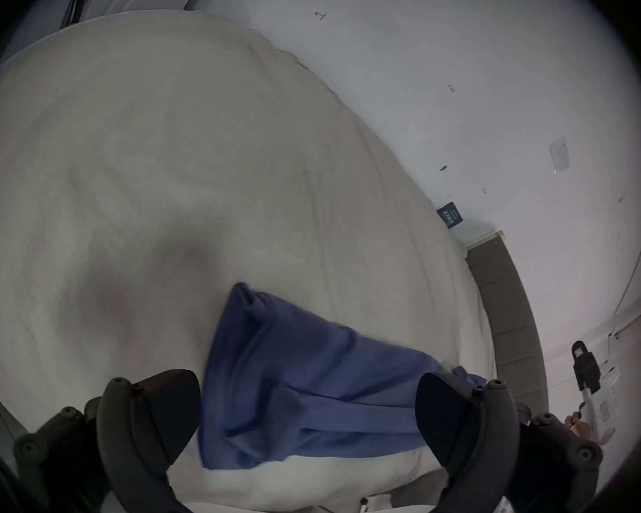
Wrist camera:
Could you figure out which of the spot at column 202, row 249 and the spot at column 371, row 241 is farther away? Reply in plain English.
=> Of the spot at column 202, row 249 and the spot at column 371, row 241, the one with the larger depth is the spot at column 371, row 241.
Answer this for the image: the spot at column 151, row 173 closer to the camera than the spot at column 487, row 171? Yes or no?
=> yes
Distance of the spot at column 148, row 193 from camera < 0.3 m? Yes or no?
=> yes
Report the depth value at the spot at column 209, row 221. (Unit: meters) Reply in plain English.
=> From the viewpoint of this photo, the spot at column 209, row 221 is 0.164 m away.
